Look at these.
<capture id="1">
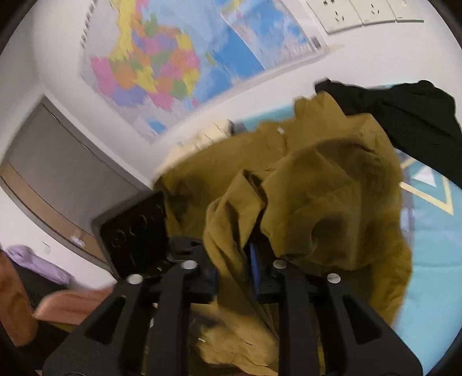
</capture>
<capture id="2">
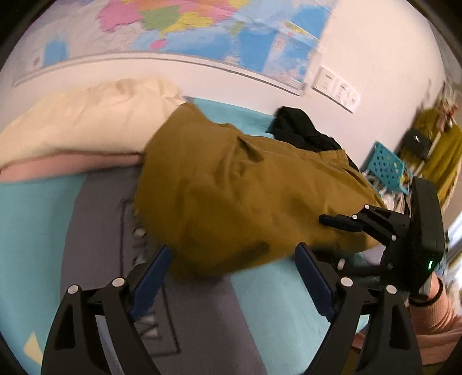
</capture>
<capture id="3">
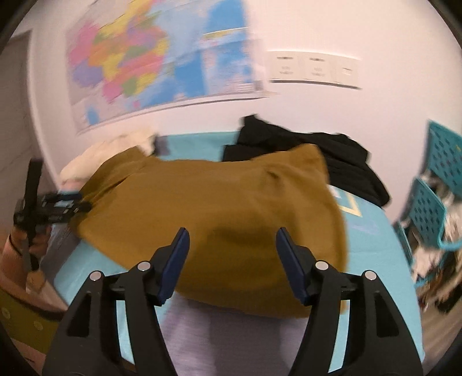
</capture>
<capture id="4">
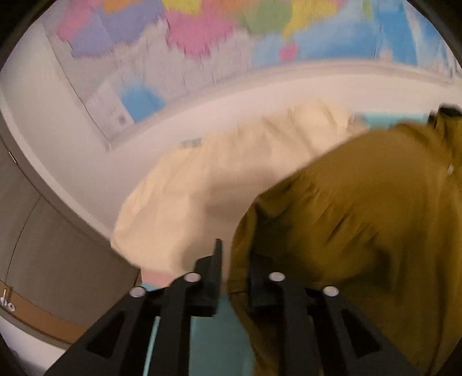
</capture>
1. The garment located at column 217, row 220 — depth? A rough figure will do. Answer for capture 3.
201 millimeters, roughly.
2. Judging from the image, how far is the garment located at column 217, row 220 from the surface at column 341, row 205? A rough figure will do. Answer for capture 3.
I get 215 millimeters.
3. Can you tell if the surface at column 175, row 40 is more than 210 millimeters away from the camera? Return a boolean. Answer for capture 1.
true
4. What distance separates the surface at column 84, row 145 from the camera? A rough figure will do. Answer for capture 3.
692 millimeters from the camera.
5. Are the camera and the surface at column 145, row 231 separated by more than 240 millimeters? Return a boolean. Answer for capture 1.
false
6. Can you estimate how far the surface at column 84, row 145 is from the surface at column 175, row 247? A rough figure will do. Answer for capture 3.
1007 millimeters or so.
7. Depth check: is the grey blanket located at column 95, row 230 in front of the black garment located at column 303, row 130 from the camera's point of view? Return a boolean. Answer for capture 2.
true
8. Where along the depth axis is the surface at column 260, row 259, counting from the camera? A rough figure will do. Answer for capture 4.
That's 92 millimeters.
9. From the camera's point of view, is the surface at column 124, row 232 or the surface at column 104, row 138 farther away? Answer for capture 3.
The surface at column 104, row 138.
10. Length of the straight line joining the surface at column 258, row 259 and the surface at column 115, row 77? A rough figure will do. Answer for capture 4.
Around 621 millimeters, point to point.
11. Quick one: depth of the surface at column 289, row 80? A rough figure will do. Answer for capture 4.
Maybe 306 millimeters.
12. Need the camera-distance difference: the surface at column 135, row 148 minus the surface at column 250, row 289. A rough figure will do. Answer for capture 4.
Approximately 525 millimeters.
